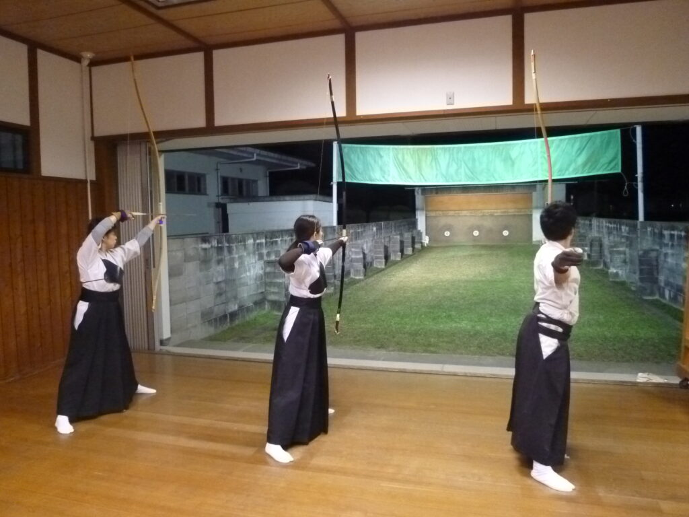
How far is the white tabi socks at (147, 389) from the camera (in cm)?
432.9
